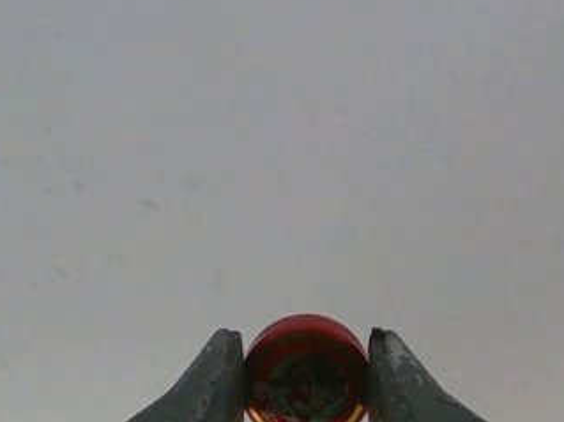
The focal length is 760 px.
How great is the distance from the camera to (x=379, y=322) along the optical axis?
0.284 meters

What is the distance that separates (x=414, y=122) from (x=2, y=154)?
144mm

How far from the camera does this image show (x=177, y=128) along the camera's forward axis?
26.9cm

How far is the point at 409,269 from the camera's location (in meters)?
0.282

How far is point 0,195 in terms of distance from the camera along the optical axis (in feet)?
0.880

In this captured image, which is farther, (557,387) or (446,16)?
(557,387)

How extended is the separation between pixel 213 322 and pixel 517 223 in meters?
0.119

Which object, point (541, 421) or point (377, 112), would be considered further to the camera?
point (541, 421)

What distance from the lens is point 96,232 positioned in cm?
27.2

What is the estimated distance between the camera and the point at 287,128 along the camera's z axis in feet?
0.892

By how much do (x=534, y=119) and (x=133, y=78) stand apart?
14.4cm

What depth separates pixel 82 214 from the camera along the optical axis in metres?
0.271

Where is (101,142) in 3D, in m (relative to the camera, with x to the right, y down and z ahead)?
(-0.062, -0.024, 0.268)

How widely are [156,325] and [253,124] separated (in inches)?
3.19

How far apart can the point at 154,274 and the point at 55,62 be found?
0.263 ft

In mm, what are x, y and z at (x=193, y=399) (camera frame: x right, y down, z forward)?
(-12, 26, 103)

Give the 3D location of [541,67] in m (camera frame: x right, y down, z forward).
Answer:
(0.094, -0.052, 0.275)

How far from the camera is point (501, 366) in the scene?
0.949 ft

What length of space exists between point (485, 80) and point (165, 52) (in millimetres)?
114

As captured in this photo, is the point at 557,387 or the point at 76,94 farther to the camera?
the point at 557,387

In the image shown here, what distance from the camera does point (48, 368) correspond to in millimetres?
277
